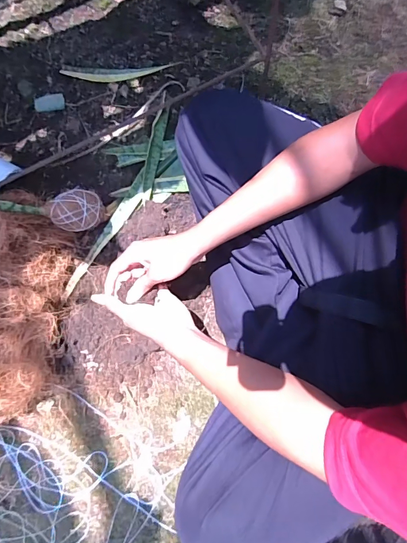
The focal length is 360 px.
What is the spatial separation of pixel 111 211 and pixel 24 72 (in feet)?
1.184

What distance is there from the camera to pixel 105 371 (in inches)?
24.53

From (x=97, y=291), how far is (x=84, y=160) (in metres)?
0.261

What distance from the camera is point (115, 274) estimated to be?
500mm

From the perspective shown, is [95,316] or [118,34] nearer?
[95,316]

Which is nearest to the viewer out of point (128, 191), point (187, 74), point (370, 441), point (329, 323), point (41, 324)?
point (370, 441)

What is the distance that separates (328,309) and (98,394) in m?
0.401

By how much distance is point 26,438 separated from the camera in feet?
2.019

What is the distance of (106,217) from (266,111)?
1.073 feet

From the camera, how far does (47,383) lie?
618 millimetres

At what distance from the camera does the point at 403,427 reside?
27.9 centimetres

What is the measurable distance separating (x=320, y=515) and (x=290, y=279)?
26.8 centimetres

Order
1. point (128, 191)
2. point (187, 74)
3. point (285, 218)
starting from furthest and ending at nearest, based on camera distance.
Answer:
point (187, 74), point (128, 191), point (285, 218)

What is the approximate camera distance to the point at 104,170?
0.690m

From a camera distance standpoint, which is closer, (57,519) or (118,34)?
(57,519)

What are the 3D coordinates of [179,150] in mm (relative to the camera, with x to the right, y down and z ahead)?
(-33, -179, 526)

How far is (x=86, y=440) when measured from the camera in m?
0.611

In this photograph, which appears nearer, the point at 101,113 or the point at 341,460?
the point at 341,460

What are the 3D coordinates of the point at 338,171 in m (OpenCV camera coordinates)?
(0.158, -0.116, 0.401)

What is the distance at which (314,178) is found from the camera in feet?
1.337

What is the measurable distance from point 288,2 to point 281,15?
1.62 inches

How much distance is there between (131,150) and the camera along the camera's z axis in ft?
2.197

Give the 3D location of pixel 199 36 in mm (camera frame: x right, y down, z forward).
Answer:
(-8, -505, 743)
